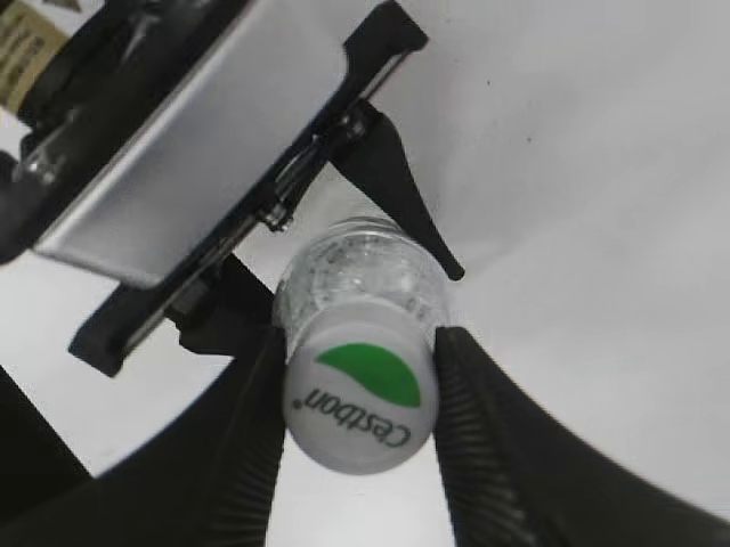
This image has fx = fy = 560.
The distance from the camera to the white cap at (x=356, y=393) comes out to one hundred ten millimetres.
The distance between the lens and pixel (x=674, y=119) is two hundred fifty-seven millimetres.
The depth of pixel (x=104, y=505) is sixty-three millimetres.
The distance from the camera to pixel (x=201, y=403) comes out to eighty-seven millimetres.
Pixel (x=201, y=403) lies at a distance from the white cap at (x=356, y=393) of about thirty-three millimetres.
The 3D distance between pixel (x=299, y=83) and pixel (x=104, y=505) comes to eighty millimetres.
